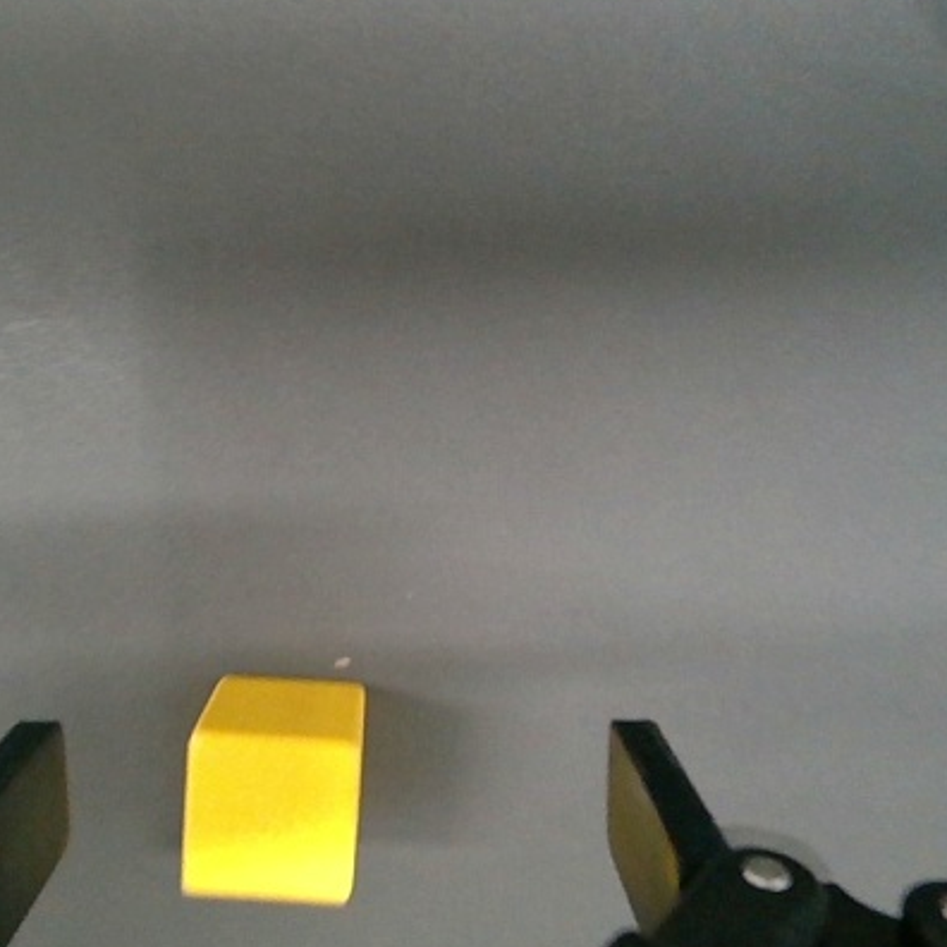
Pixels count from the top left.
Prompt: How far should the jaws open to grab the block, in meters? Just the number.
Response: 0.051

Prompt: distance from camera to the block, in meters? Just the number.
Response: 0.267

